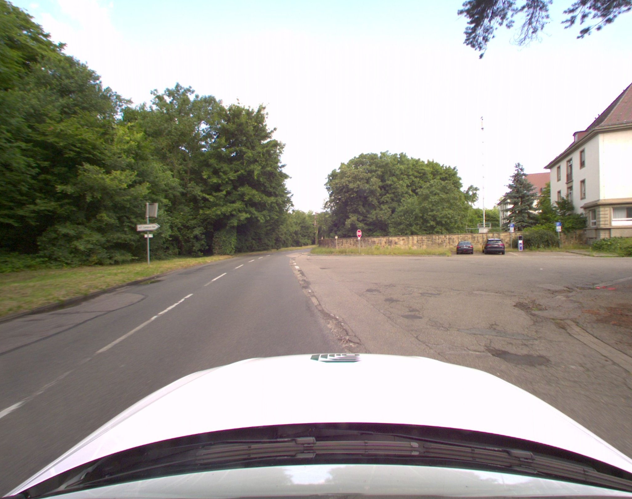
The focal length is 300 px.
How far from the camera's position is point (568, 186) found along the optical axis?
37.2 m

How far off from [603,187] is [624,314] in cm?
3301

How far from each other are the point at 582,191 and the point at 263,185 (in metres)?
37.4

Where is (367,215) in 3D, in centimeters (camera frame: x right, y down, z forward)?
(1024, -658, 5785)

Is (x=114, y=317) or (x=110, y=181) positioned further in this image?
(x=110, y=181)

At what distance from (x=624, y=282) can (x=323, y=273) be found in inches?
453

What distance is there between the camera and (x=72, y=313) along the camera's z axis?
755 cm

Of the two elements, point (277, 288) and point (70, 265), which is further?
point (70, 265)

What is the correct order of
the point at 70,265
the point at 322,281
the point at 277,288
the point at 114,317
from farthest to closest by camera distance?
the point at 70,265, the point at 322,281, the point at 277,288, the point at 114,317

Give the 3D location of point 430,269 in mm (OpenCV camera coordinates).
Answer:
(5867, 975, 14945)

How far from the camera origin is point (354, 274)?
42.3ft

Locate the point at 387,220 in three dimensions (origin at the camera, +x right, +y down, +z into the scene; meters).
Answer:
(13.50, -5.37, 55.30)

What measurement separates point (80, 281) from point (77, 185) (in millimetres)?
12945

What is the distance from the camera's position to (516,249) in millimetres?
32012

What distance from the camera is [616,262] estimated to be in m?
16.1

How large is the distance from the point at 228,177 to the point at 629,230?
40.8m

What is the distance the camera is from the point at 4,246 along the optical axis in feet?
73.4

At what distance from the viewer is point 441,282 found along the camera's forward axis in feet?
35.4

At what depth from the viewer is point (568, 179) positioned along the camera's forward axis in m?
37.4

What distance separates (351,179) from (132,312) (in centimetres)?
5220

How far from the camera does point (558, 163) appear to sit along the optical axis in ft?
134

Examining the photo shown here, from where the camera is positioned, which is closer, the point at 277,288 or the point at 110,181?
the point at 277,288

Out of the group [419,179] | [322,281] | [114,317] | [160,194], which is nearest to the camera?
[114,317]
